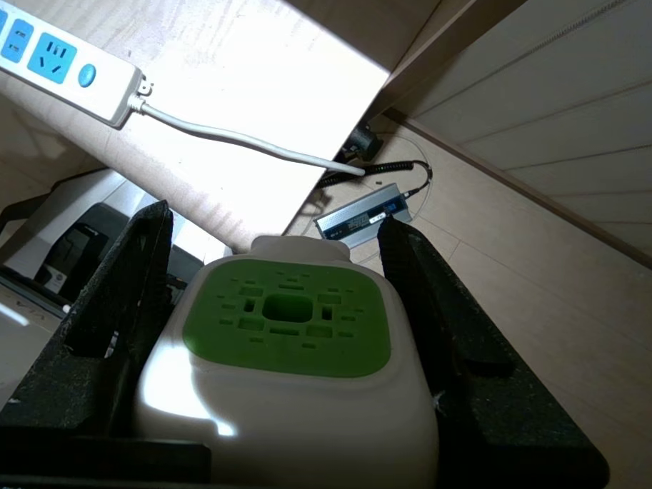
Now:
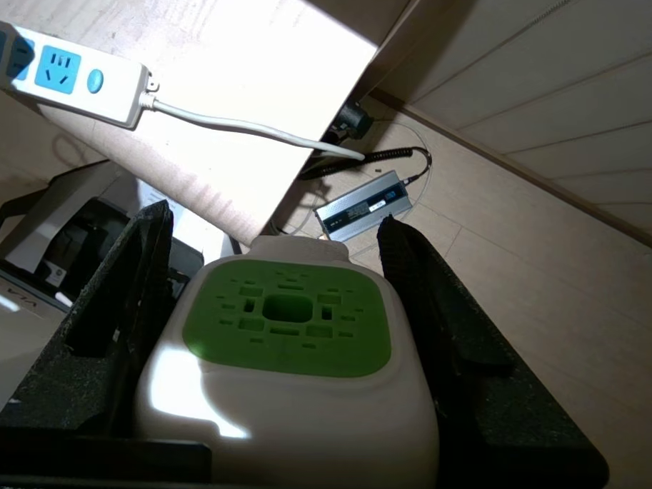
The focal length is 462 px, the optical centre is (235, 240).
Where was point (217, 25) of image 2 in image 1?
[232, 46]
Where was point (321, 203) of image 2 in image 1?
[322, 213]
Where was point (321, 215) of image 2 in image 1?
[321, 226]
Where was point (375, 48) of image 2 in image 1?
[388, 75]
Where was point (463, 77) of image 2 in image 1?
[466, 95]
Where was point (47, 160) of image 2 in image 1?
[49, 164]
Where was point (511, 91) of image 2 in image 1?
[514, 110]
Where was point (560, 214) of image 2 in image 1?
[557, 231]
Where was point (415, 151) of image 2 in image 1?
[416, 165]
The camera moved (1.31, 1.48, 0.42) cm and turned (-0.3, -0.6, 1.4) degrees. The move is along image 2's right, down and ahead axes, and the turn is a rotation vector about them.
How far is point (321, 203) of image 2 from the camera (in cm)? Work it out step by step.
Match in image 1: (322, 213)
Lens distortion: small
Corrected for the turn = (322, 213) rotated by (0.3, 0.6, -1.4) degrees = (326, 208)
Shift in x = 326 − 321 = 5 px, too small to triangulate
Estimated depth ≈ 112.9 cm
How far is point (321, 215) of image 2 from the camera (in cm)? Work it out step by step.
Match in image 1: (321, 226)
Lens distortion: small
Corrected for the turn = (321, 226) rotated by (0.3, 0.6, -1.4) degrees = (326, 221)
Shift in y = 221 − 215 = 6 px, too small to triangulate
Estimated depth ≈ 110.8 cm
